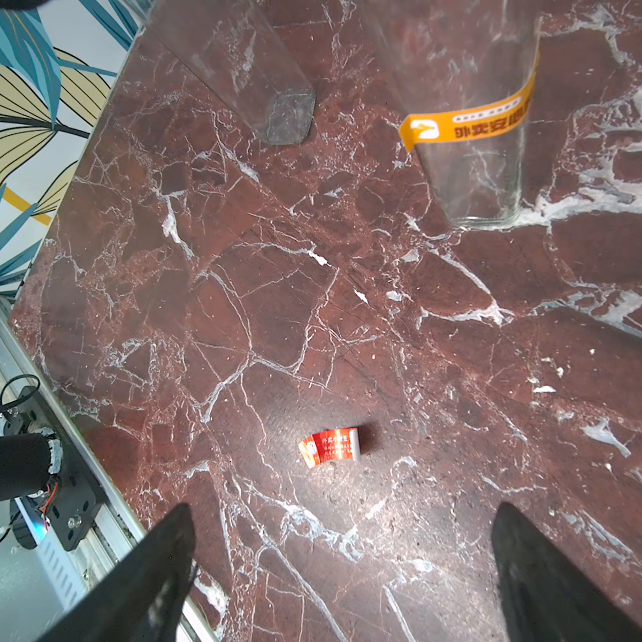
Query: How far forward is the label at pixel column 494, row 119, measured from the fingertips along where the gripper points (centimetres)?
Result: 10.8
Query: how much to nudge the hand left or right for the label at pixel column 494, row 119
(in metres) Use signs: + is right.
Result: 0.063
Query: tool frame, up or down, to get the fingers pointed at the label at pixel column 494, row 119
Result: up
